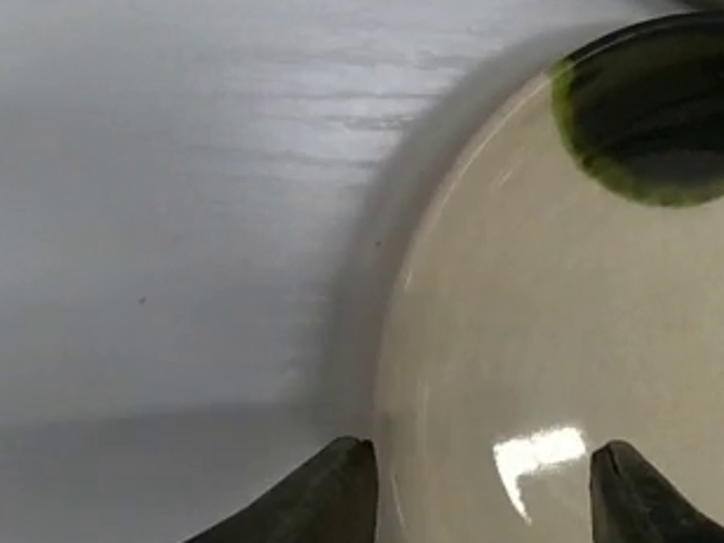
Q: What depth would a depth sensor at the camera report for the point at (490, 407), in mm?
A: roughly 185 mm
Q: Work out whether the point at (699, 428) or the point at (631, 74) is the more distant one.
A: the point at (699, 428)
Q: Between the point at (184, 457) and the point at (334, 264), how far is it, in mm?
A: roughly 43 mm
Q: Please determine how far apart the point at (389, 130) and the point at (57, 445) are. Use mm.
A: roughly 79 mm
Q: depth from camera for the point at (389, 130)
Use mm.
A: roughly 174 mm
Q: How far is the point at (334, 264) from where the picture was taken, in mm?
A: roughly 173 mm
